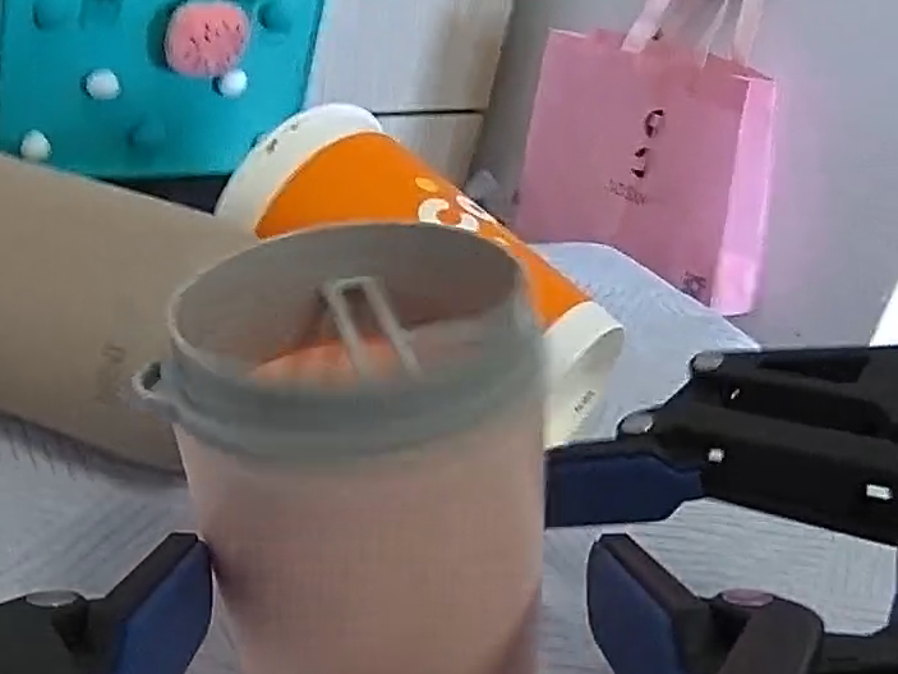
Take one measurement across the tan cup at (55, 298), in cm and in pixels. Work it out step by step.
Actual span ≈ 7.1 cm
Opposite edges: (17, 415), (95, 181)
Span in the image = sqrt((95 - 17)^2 + (415 - 181)^2) = 247 px
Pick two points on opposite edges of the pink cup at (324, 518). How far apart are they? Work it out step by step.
Actual span ≈ 5.4 cm
Opposite edges: (198, 518), (540, 518)
Span in the image = 540 - 198 = 342 px
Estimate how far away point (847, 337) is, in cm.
87.8
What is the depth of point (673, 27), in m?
0.976
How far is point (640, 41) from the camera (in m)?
0.995
